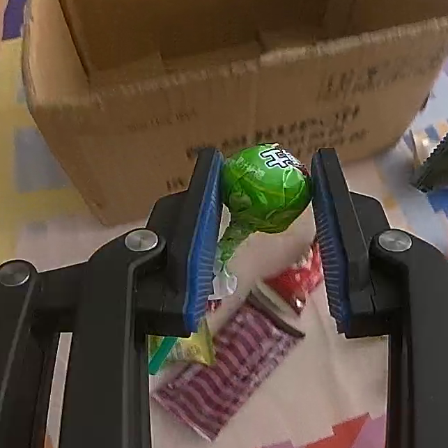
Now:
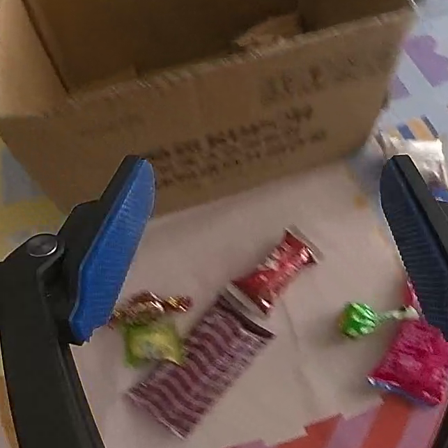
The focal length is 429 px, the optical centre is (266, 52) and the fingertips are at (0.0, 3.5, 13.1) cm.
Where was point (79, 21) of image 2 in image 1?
[107, 3]
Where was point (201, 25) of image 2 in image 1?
[234, 15]
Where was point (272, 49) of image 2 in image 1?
[336, 45]
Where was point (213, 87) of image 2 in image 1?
[272, 82]
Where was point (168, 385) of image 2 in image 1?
[196, 386]
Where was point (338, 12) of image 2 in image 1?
[384, 10]
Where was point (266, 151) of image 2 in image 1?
[308, 148]
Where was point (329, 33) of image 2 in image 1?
[392, 33]
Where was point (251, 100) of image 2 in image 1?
[306, 97]
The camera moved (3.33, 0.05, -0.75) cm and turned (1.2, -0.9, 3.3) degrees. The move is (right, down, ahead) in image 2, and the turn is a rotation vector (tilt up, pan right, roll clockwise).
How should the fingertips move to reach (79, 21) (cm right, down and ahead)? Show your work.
In image 1: (107, 3)
Lens distortion: too large to triangulate
Depth ≈ 31.7 cm
Right of the camera ≈ -14.9 cm
Down from the camera ≈ -2.5 cm
Offset = (right, down, depth) - fingertips = (-14.9, -2.5, 31.7) - (0.0, 3.5, 13.1) = (-14.9, -6.0, 18.6) cm
Would the fingertips close on that exact spot? no
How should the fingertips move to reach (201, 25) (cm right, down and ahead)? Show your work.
In image 1: (234, 15)
Lens distortion: small
With the camera's turn undone = (234, 15) rotated by (-1.2, 0.9, -3.3) degrees = (239, 26)
Parallax in x = 239 - 201 = 38 px
Pixels from centre = 239 - 266 = -27 px
Depth = (focal length * move right - pixels from centre * move ahead) / parallax = (429 * 3.33 - (-27) * (-0.75)) / 38 = (1428.57 - 20.25) / 38 = 1408.32 / 38 = 37.1 cm
Right of the camera = (x - centre x) * depth / focal length = (201 - 266) * 37.1 / 429 = -5.6 cm
Down from the camera = (y - centre y) * depth / focal length = (25 - 52) * 37.1 / 429 = -2.3 cm
Offset = (right, down, depth) - fingertips = (-5.6, -2.3, 37.1) - (0.0, 3.5, 13.1) = (-5.6, -5.8, 24.0) cm
Would the fingertips close on that exact spot? no
